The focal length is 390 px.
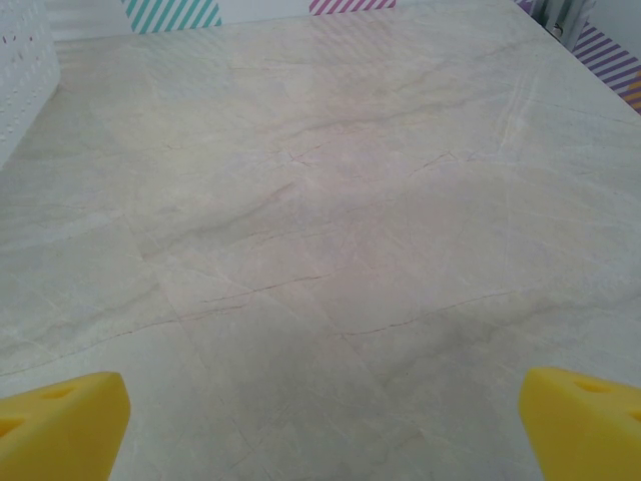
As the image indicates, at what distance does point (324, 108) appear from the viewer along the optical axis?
0.940ft

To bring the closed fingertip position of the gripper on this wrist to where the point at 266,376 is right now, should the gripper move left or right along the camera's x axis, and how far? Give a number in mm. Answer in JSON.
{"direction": "left", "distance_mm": 22}

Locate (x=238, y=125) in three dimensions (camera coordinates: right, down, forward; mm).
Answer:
(-55, -83, 279)

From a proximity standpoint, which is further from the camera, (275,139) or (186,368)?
(275,139)

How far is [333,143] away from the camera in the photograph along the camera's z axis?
26.0 centimetres

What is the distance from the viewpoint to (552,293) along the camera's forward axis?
7.18 inches

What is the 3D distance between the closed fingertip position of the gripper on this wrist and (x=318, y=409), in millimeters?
70

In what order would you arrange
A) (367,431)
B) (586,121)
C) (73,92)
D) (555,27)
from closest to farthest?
1. (367,431)
2. (586,121)
3. (73,92)
4. (555,27)

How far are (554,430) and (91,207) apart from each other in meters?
0.247

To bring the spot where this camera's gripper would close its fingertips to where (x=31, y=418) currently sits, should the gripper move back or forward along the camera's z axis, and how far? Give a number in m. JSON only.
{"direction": "back", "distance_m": 0.024}

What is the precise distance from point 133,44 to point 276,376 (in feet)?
1.170

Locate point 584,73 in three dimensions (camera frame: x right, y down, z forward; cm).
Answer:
(20.7, -13.0, 30.0)

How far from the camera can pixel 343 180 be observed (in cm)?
23.8

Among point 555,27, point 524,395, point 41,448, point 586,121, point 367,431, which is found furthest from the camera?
point 555,27

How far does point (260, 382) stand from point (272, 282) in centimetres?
5.0

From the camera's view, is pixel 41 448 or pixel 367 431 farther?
pixel 367 431

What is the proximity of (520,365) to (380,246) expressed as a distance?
0.273 feet

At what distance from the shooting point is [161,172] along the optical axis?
0.251 m

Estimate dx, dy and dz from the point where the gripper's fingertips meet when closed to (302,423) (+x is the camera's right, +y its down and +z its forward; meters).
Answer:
(-0.006, 0.036, 0.060)

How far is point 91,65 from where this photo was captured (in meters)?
0.348

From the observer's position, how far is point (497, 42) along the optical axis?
33.7 cm

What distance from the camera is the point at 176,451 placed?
0.487 ft

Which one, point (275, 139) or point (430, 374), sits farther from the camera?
point (275, 139)

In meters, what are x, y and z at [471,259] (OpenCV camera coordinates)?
(0.078, 0.009, 0.197)

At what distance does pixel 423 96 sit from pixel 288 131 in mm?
105

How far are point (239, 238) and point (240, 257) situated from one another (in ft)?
0.040

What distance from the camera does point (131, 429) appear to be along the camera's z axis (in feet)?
0.506
